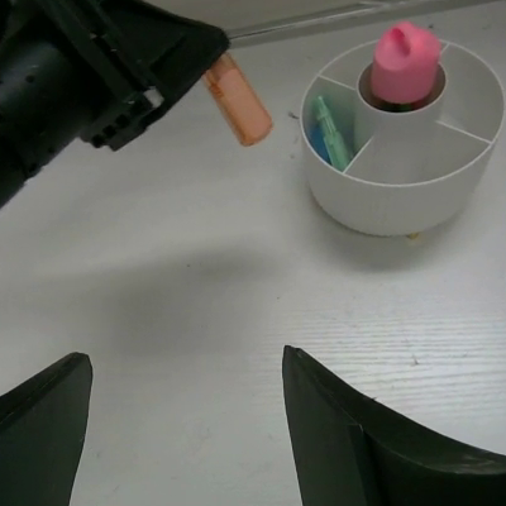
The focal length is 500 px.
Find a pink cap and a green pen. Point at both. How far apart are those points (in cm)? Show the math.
Pink cap: at (407, 51), depth ≈ 32.0 cm
Green pen: at (340, 153), depth ≈ 40.4 cm
Difference in the image plane ≈ 4.8 cm
Depth difference = 40.4 - 32.0 = 8.4 cm
Total distance = √(difference in the image plane² + depth difference²) = √(4.8² + 8.4²) = 9.7 cm
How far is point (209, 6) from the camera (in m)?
0.586
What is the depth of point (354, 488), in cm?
7.9
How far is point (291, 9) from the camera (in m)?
0.587
